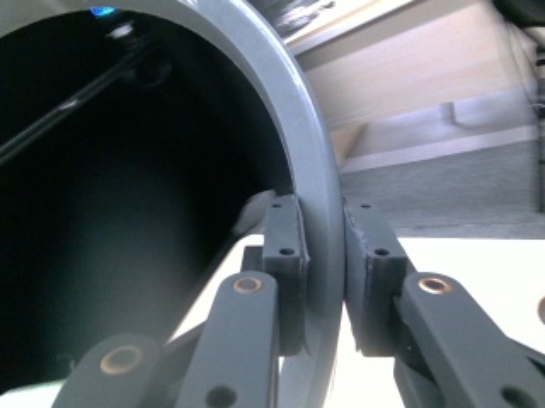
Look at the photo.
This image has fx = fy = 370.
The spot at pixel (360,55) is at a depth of 1.51 metres.
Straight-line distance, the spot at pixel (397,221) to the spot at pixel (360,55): 0.71 metres.
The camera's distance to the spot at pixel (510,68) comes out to 1.26 metres.
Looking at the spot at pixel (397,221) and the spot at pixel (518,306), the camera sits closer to the spot at pixel (518,306).
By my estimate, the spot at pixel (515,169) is 1.34 metres from the camera.
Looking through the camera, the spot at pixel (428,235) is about 1.35 metres away.
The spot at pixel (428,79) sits 1.44 metres from the camera.
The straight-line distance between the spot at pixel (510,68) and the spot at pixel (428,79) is 0.28 metres.
